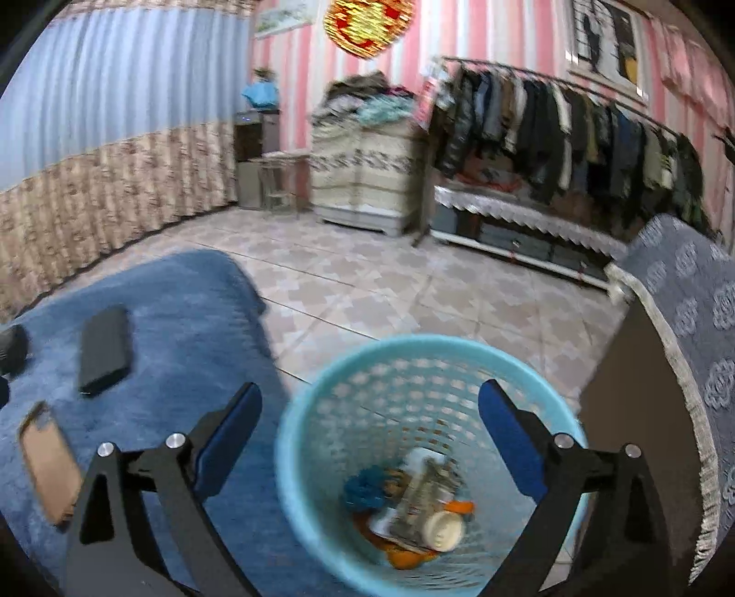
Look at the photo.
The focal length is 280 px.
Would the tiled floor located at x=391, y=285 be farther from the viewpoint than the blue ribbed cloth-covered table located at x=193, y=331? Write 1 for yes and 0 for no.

1

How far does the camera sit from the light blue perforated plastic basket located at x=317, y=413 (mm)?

around 224 millimeters

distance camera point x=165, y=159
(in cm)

around 184.4 centimeters

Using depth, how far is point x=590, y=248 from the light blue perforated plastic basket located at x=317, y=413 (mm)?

around 2043 millimeters

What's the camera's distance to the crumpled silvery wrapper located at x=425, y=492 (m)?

around 0.298 meters

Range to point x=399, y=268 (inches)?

around 62.3 inches

